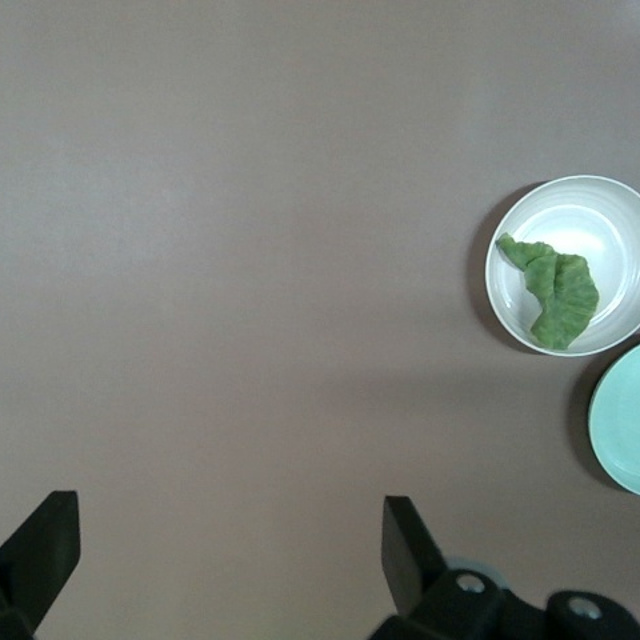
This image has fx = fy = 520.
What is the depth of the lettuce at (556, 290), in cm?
59.0
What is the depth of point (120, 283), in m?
0.599
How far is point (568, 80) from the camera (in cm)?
55.9
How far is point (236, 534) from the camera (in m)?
0.639
